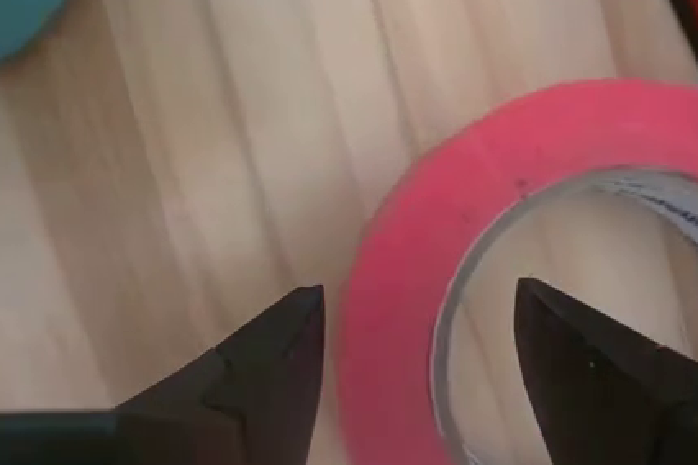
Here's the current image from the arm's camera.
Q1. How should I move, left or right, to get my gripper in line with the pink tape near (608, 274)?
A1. Right.

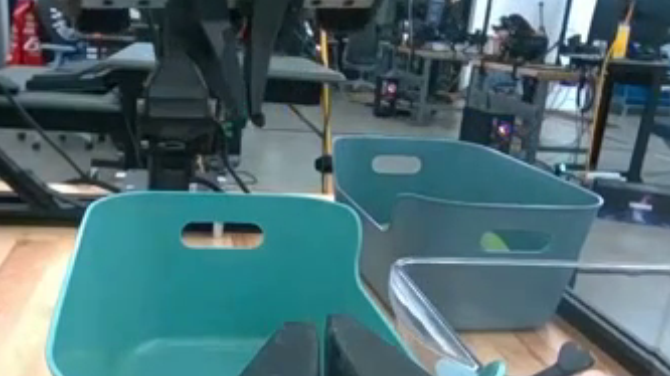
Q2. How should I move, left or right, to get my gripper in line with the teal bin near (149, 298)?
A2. Left.

